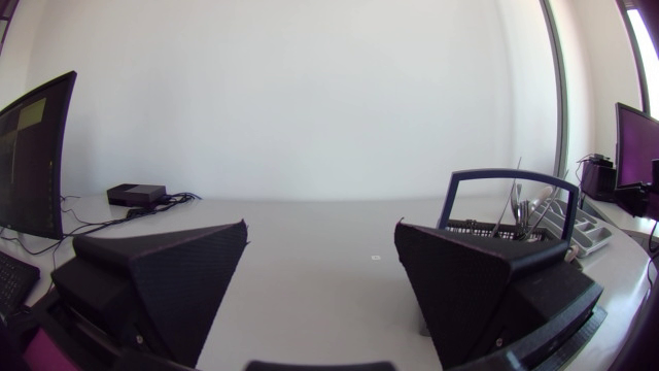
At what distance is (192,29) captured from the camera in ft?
2.249

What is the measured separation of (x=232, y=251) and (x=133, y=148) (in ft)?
3.270

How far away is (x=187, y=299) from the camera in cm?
5.5

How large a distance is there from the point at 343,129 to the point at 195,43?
0.651 metres

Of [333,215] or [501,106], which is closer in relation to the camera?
[333,215]

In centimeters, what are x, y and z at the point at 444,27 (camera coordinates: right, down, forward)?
(51.2, -57.8, 73.2)

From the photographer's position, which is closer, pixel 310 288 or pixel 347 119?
pixel 310 288

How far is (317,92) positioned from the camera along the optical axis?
762 mm

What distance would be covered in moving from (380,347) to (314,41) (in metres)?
0.840

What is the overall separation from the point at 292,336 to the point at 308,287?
0.370ft

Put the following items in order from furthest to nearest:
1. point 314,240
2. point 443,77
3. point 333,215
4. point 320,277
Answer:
point 443,77
point 333,215
point 314,240
point 320,277

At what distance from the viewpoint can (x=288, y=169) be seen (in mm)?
799

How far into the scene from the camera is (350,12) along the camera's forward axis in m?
0.713

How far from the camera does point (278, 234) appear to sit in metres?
0.548

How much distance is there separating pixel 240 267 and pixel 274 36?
72.3 centimetres

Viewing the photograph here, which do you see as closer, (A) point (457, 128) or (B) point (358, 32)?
(B) point (358, 32)

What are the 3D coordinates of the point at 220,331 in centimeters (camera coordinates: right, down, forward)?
(-13.1, 21.6, 23.3)

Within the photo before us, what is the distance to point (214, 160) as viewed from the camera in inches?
30.59

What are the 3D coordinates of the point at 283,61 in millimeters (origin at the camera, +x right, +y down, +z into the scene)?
(-123, -366, 736)

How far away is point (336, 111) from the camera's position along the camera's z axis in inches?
30.64

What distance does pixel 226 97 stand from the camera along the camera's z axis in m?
0.744

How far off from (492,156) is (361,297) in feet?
3.003

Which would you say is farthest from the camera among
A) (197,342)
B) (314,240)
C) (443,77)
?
(443,77)
